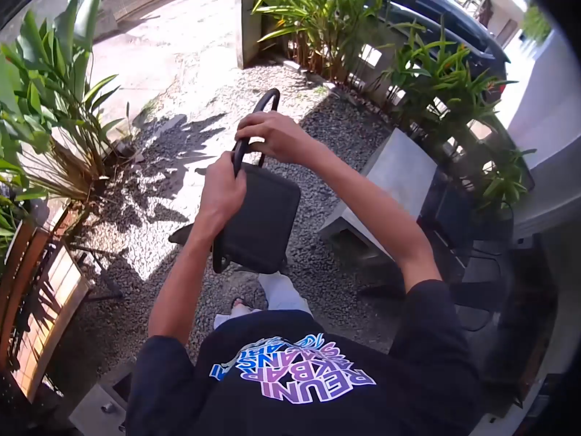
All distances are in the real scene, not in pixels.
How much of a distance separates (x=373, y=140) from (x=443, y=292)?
168.7cm

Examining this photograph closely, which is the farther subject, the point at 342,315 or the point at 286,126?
the point at 342,315

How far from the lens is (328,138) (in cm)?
164.2

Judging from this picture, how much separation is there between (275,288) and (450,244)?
1455mm

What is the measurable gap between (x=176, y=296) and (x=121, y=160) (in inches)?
65.54

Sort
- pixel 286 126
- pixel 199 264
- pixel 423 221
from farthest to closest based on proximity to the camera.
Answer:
pixel 423 221
pixel 286 126
pixel 199 264

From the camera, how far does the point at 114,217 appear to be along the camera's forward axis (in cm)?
125.7

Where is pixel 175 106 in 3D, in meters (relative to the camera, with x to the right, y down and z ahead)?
(-1.067, -1.066, 1.728)

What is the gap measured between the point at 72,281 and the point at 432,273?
145.3cm

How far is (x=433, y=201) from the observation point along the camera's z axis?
1535mm

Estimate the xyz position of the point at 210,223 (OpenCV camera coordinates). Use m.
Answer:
(-0.113, 0.008, 0.305)

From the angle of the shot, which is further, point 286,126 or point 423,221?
point 423,221

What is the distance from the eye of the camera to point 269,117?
0.344 m

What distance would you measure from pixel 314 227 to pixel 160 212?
3.468 ft

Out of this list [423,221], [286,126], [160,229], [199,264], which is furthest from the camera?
[423,221]

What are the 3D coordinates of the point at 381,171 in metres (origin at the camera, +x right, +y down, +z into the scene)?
(0.482, -0.238, 1.092)

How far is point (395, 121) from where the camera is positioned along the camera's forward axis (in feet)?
5.699

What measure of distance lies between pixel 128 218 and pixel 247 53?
1.650 meters

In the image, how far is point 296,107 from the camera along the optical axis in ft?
5.445

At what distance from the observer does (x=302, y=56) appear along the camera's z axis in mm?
1690

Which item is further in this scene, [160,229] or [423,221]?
[423,221]

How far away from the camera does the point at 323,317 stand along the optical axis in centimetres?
138.2

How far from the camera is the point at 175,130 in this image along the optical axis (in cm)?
152.5
